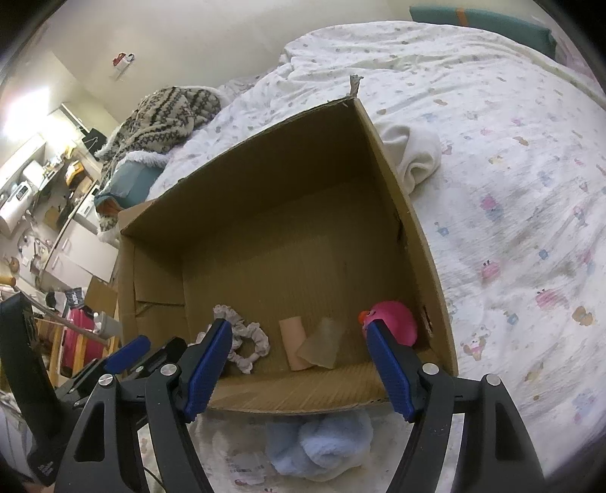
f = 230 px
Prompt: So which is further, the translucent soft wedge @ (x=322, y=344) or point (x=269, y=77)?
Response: point (x=269, y=77)

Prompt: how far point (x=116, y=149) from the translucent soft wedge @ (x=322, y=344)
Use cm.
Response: 131.9 centimeters

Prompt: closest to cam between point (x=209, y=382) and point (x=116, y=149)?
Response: point (x=209, y=382)

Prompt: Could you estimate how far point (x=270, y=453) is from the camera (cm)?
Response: 13.5 centimeters

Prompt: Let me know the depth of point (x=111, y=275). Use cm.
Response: 203.9 centimeters

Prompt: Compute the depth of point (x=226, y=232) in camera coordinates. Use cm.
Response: 27.8 centimeters

